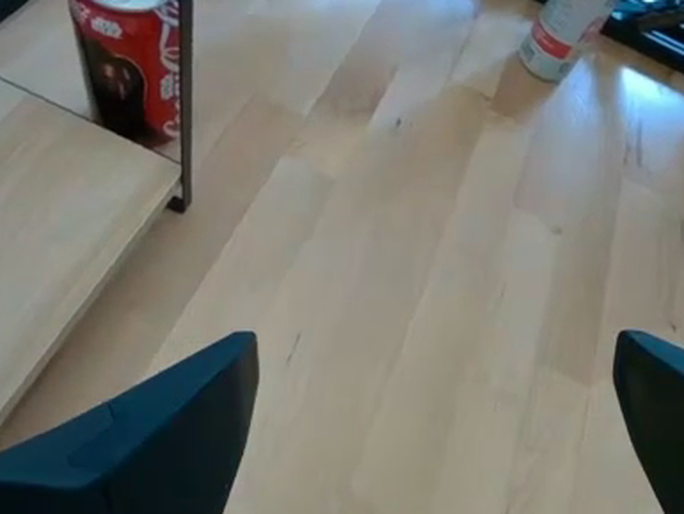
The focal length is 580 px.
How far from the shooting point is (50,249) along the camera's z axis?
33.2 cm

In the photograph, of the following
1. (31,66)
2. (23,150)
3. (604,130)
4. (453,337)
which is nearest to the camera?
(23,150)

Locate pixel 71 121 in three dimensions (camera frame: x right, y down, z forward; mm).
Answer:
(-170, -86, 373)

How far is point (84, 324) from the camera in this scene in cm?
36.0

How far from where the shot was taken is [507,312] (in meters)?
0.429

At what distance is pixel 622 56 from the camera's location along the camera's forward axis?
0.627m

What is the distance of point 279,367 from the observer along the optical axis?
372 mm

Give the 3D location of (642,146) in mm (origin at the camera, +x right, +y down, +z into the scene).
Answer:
(303, -111, 559)

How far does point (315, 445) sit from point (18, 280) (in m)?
0.192

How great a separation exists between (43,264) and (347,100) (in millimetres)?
279

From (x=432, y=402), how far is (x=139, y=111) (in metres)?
0.275

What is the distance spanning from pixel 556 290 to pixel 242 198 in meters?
0.255

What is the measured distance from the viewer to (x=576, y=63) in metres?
0.602

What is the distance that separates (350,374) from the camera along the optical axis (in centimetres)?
38.0

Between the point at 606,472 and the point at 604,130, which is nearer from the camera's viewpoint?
the point at 606,472

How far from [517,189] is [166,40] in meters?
0.304

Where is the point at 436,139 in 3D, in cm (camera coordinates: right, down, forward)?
(8.3, -10.3, 49.9)

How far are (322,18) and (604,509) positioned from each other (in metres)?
0.470

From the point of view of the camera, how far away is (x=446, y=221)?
45.9cm

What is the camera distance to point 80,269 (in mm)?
330

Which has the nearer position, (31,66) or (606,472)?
(606,472)

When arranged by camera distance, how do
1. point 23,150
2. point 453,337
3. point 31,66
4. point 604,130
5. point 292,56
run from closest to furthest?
point 23,150 < point 453,337 < point 31,66 < point 292,56 < point 604,130

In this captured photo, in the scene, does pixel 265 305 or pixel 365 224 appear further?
pixel 365 224
